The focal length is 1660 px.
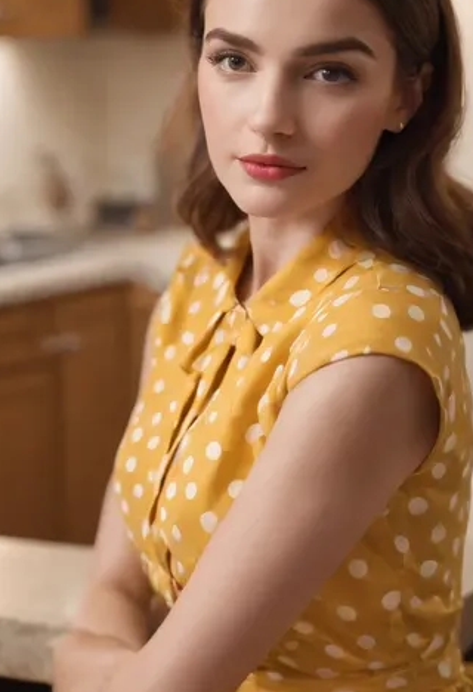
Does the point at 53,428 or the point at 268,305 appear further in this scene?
the point at 53,428

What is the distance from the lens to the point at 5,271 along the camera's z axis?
152 inches

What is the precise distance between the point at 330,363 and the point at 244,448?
4.7 inches

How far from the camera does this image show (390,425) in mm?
1120

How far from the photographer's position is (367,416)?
111 cm

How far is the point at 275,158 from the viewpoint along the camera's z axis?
3.90ft

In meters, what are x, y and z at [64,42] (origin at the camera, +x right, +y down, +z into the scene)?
(-0.51, -0.90, 4.90)

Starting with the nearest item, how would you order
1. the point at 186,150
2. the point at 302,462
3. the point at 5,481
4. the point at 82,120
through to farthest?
the point at 302,462 → the point at 186,150 → the point at 5,481 → the point at 82,120

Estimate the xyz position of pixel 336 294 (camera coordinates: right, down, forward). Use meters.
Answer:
(0.07, -0.04, 1.20)

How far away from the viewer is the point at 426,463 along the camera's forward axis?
3.84ft

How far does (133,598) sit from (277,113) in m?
0.45

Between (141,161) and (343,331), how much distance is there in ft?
12.7

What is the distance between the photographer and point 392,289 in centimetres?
118

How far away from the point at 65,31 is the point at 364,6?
3.19 m

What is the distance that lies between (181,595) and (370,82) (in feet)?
1.27

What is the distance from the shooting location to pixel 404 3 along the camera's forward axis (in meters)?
1.18

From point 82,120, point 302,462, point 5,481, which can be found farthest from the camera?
point 82,120

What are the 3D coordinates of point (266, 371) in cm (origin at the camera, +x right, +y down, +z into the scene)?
(2, 2, 120)

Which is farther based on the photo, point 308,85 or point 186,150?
point 186,150

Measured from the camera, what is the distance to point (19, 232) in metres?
4.48

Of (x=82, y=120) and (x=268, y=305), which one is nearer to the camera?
(x=268, y=305)

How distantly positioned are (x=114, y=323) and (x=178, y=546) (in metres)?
2.82

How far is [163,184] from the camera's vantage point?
4.65 metres
